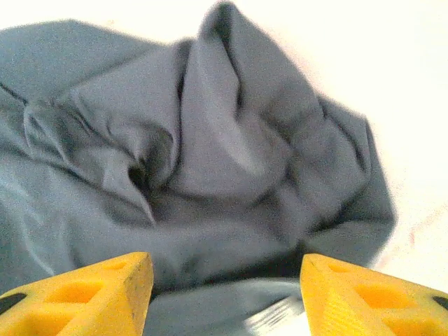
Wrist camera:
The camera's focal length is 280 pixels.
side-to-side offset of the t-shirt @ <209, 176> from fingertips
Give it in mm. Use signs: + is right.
-11
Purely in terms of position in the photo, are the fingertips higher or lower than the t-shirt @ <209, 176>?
lower
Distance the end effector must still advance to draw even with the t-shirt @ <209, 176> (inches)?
3.6
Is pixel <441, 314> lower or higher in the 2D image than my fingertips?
lower
